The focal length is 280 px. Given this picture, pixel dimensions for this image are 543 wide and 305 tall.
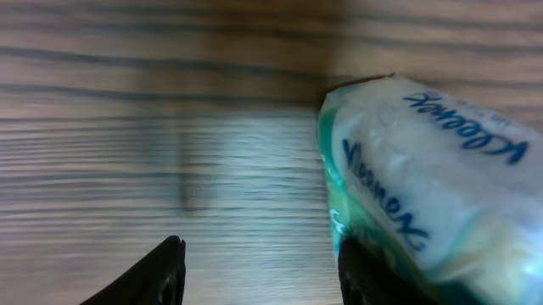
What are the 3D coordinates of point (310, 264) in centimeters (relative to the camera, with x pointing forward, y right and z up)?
(12.6, 2.0, -5.2)

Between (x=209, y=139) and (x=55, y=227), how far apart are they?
0.08m

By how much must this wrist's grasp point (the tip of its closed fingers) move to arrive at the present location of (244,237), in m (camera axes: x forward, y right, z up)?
(0.018, -0.010, -0.001)

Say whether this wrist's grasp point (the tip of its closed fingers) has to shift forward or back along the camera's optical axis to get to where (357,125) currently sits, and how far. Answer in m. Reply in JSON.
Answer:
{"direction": "back", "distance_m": 0.024}

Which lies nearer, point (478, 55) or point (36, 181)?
point (478, 55)

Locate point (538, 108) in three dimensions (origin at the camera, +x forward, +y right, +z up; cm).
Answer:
(8.2, 8.1, 1.3)

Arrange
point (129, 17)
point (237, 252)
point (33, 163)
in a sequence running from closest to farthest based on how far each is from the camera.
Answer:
1. point (129, 17)
2. point (33, 163)
3. point (237, 252)

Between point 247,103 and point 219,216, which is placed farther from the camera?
point 219,216

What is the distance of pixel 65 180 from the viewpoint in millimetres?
93

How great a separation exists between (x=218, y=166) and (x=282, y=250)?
5.2 cm

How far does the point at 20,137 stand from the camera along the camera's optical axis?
0.08 m

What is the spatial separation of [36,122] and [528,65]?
14.0 centimetres

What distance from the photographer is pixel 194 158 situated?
0.09 m

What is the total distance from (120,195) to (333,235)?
0.08 m

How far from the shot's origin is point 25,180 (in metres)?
0.09

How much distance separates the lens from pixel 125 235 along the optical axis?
0.11 metres

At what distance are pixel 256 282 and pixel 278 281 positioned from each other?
0.01 metres

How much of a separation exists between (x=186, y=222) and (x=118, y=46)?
67 mm

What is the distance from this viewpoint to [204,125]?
0.271 feet

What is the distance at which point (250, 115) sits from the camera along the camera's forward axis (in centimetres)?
8.1

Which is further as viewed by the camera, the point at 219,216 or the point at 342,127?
the point at 219,216

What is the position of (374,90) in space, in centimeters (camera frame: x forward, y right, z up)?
(7.4, 2.9, 1.6)

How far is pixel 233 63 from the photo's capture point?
7.2 cm

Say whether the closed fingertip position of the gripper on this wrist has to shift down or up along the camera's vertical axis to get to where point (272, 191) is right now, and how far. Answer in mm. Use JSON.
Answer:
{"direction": "up", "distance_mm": 20}

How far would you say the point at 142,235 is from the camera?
0.363 ft

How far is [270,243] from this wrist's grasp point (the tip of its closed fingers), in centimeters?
2.2

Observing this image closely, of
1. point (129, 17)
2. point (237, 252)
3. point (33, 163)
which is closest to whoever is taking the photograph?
point (129, 17)
